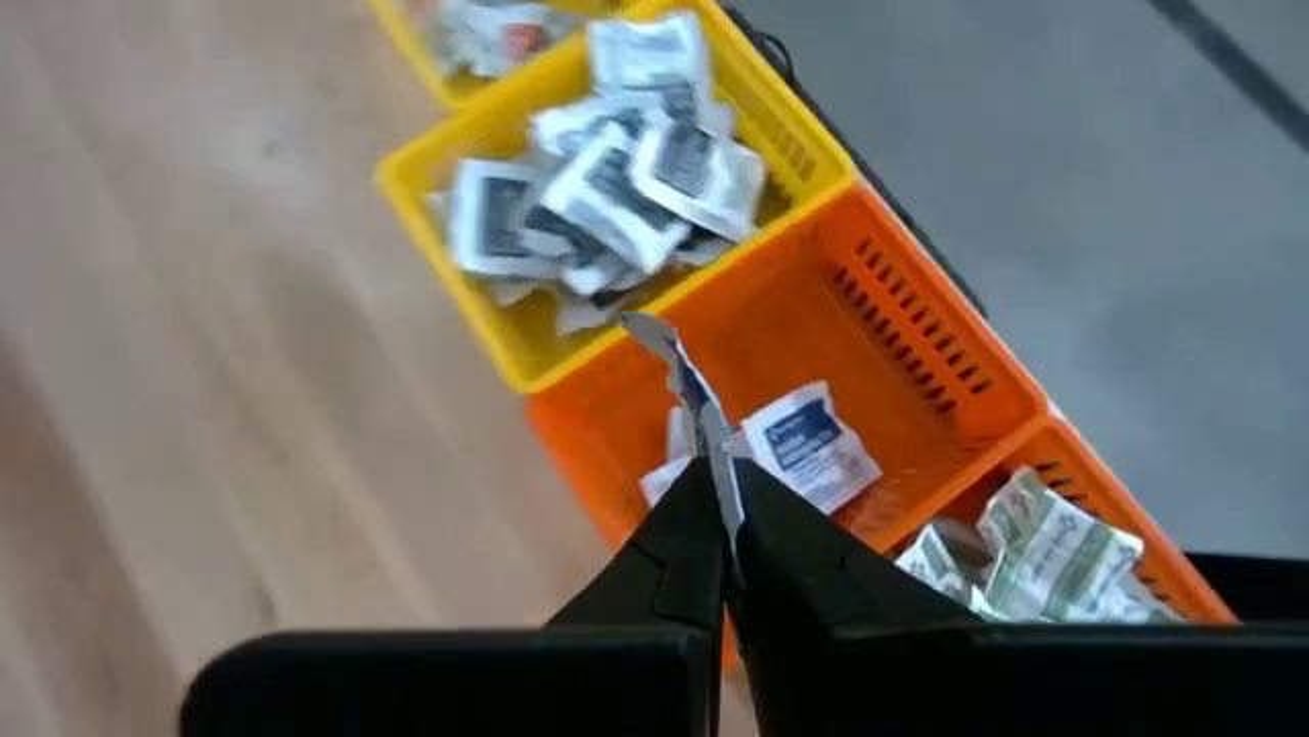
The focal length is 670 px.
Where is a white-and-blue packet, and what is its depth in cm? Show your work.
Position in the image: (800, 443)
Endpoints: (778, 400), (842, 505)
Apparent size = √((842 − 778)² + (505 − 400)²) = 123 px
True size ≈ 4.8 cm
Distance = focal length × true size ÷ apparent size = 670 × 4.8 ÷ 123 = 26.1 cm
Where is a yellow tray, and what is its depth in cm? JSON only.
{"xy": [802, 140], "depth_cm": 26.3}
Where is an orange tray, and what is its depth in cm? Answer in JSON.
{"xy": [1121, 504], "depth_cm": 22.4}
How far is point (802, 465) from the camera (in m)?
0.264
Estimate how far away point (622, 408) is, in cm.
28.5
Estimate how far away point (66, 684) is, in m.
0.264
